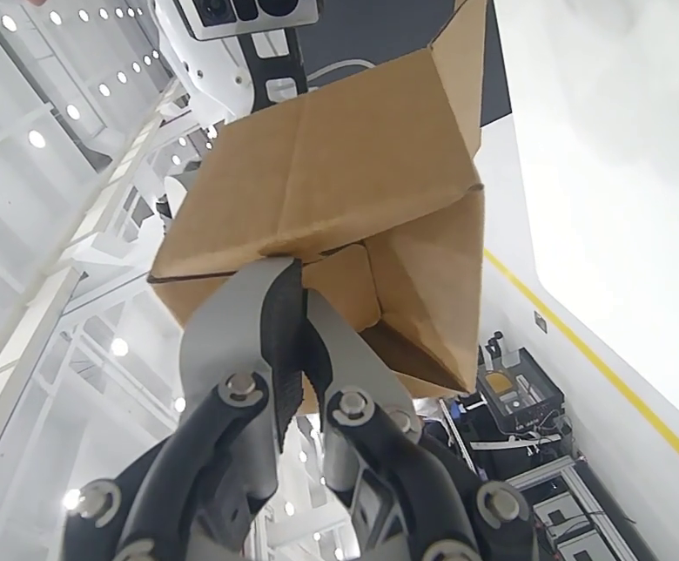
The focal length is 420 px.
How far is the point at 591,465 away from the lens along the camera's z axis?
2795 mm

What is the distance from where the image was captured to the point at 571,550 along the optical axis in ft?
8.337

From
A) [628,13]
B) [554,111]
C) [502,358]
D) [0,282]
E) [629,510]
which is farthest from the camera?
[0,282]

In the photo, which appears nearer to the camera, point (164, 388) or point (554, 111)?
point (554, 111)

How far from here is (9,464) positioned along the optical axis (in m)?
5.604

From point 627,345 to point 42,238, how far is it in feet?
33.606

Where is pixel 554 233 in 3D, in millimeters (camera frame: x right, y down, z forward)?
(305, -67, 615)

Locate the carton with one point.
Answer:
(332, 178)

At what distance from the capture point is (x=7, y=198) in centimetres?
789.4

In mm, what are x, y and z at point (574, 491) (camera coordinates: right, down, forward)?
(1572, 1405, 2785)

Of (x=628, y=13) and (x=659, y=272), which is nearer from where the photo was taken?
(x=628, y=13)

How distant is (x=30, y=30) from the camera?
838.3 cm

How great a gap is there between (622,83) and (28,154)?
440.94 inches

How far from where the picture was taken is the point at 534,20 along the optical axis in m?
0.450

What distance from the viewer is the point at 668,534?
213.1cm

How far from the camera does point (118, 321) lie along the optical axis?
819.2cm

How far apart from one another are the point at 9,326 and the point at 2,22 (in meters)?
6.744

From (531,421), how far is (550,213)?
8.821 feet
